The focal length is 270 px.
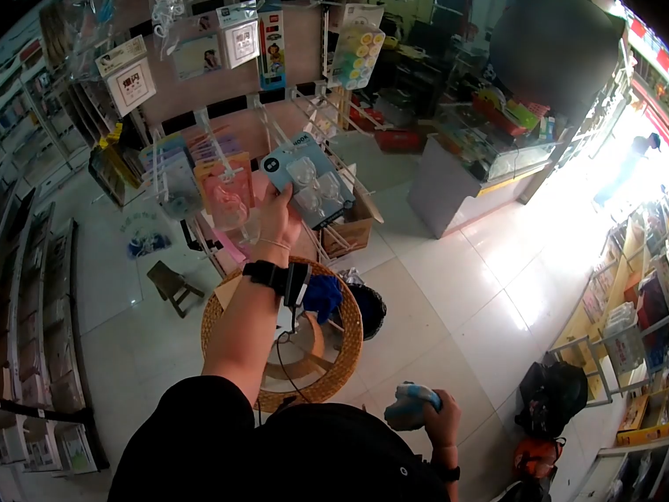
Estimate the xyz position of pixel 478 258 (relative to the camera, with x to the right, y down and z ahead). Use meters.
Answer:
(1.036, 0.033, 1.743)

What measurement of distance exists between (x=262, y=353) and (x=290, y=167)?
309 millimetres

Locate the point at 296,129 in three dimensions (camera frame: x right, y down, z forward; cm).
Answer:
(-8.1, -27.4, 56.1)

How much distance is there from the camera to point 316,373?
3.452 ft

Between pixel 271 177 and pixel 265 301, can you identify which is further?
pixel 271 177

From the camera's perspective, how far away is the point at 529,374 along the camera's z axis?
127.9 centimetres

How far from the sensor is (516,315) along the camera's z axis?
1446 mm

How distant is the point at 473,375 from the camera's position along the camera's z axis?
50.09 inches

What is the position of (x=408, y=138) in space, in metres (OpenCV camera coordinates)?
(0.669, -1.008, 2.211)

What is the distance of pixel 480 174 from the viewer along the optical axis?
4.388ft

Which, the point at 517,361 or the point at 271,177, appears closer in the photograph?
the point at 271,177

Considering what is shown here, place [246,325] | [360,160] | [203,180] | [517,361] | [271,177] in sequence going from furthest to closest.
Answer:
[360,160] → [517,361] → [271,177] → [203,180] → [246,325]

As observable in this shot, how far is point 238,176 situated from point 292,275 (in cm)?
19.8

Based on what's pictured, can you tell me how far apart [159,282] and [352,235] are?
1.17m

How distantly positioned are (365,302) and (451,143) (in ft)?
3.41

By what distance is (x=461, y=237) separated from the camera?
6.026 feet

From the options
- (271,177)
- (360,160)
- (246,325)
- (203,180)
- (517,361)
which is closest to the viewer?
(246,325)

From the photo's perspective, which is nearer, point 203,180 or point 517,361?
point 203,180

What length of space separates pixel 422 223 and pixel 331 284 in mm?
1125

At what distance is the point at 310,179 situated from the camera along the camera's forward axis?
1.507 ft

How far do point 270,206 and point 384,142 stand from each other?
2.05 metres

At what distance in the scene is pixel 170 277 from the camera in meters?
1.30

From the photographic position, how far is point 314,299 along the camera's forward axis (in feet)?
2.87
